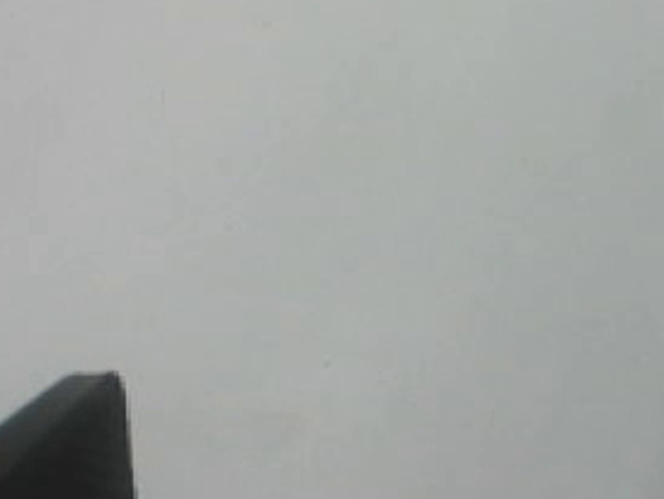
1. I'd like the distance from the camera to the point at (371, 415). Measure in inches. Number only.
13.1
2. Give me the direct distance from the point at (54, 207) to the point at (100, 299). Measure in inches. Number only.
1.3
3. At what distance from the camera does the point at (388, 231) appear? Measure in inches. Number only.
13.4
